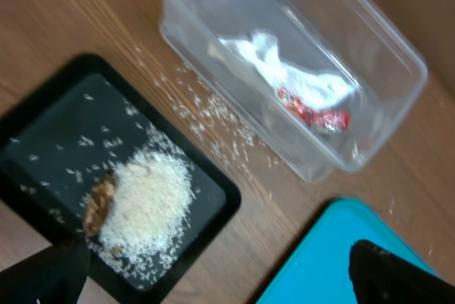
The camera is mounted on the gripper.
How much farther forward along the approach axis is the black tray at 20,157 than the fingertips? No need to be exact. approximately 22 centimeters
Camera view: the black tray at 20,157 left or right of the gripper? left
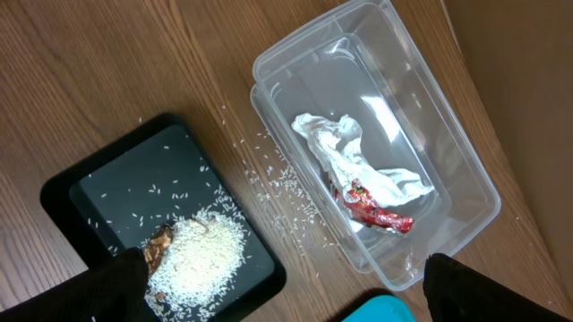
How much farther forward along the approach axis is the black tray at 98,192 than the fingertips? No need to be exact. approximately 24 centimeters
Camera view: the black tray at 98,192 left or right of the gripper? left
